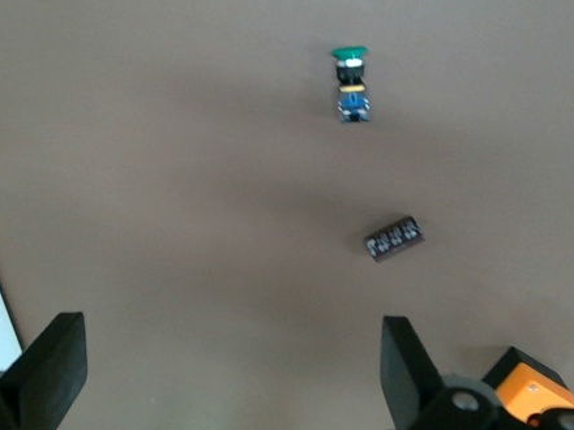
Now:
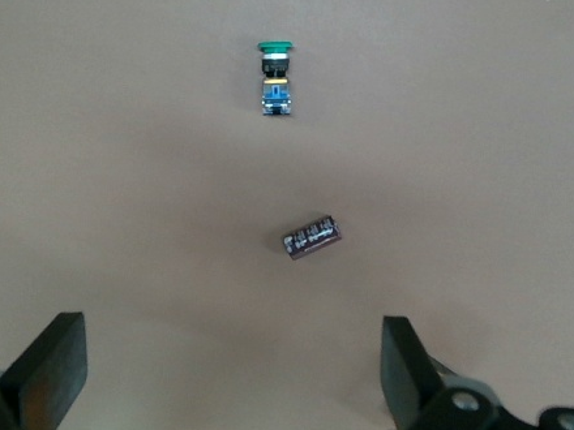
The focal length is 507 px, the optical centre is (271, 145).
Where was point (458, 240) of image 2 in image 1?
[546, 236]
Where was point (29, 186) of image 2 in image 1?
[114, 201]
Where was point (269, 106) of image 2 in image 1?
[347, 113]
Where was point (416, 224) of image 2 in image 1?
[501, 222]
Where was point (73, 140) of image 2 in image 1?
[153, 154]
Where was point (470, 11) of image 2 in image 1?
out of view
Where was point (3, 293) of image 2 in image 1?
[97, 301]
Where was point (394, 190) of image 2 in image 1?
[477, 189]
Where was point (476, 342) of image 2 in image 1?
[567, 336]
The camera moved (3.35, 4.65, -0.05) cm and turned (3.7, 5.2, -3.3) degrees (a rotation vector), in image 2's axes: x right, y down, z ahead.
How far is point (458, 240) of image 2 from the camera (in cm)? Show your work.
In image 1: (546, 236)
Lens distortion: small
Without the rotation = (546, 236) rotated by (-3.7, -5.2, 3.3) degrees = (486, 280)
Disparity in y = 280 - 240 = 40 px
Pixels from centre = 280 - 145 = 135 px
Depth = (focal length · move down - pixels from centre · move ahead) / disparity = (507 · 4.65 - 135 · (-0.05)) / 40 = (2357.55 - (-6.75)) / 40 = 2364.3 / 40 = 59.1 cm
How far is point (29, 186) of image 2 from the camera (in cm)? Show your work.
In image 1: (114, 201)
Lens distortion: small
Without the rotation = (114, 201) rotated by (-3.7, -5.2, 3.3) degrees = (56, 226)
Disparity in y = 226 - 186 = 40 px
Pixels from centre = 226 - 145 = 81 px
Depth = (focal length · move down - pixels from centre · move ahead) / disparity = (507 · 4.65 - 81 · (-0.05)) / 40 = (2357.55 - (-4.05)) / 40 = 2361.6 / 40 = 59.0 cm
